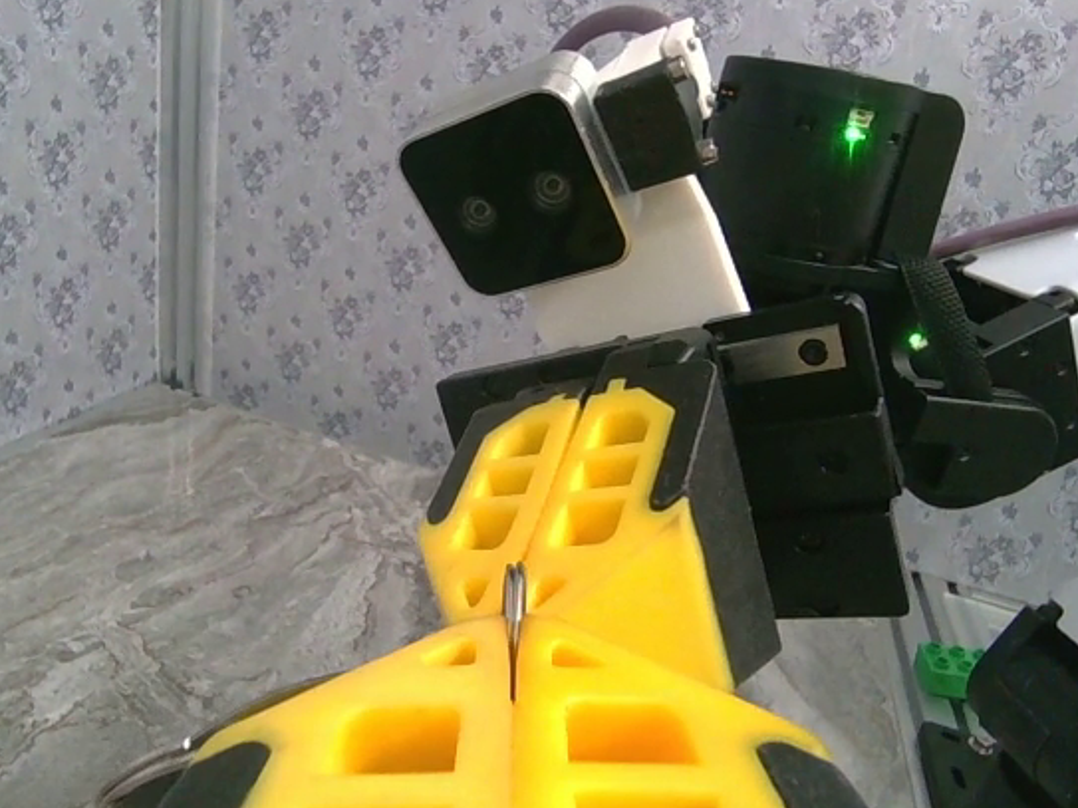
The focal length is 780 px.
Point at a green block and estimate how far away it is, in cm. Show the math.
Pixel: (945, 668)
Opposite edges: (942, 697), (950, 646)
Apparent size = √((950 − 942)² + (697 − 646)²) = 52 px
Actual size ≈ 3.6 cm
Distance from the camera = focal length × actual size ÷ apparent size = 780 × 3.6 ÷ 52 = 54.0 cm
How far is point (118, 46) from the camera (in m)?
0.702
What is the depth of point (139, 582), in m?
0.523
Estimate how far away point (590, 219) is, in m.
0.165
